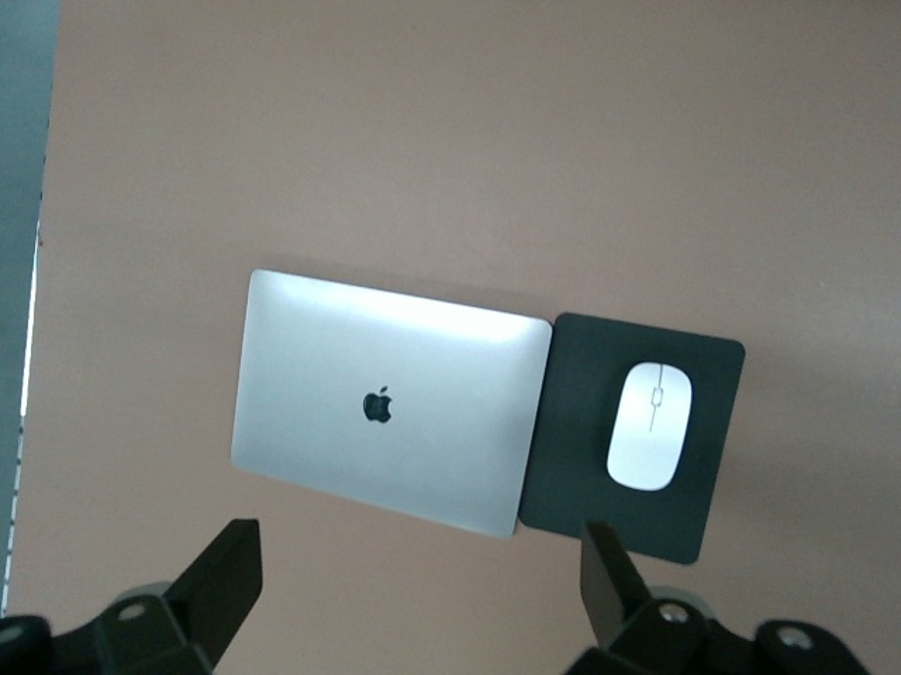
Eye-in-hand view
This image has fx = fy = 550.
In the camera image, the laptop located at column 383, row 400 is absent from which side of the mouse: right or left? right
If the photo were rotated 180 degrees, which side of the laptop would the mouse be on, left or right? left
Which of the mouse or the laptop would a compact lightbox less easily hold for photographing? the laptop
